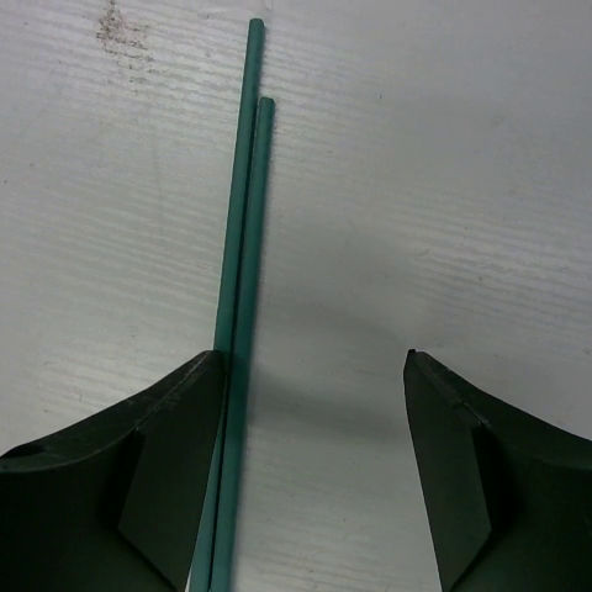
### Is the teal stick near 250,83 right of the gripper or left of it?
left

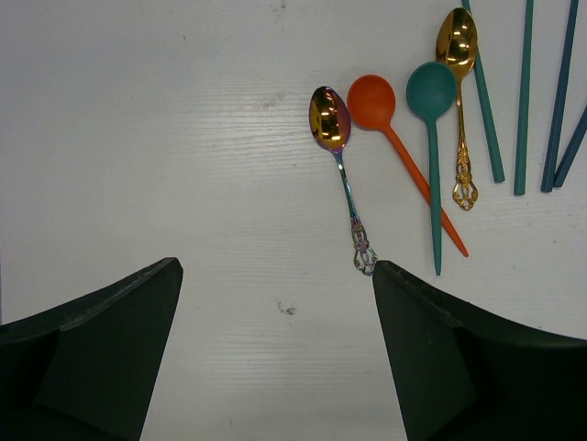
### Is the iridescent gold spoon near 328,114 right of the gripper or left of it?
right

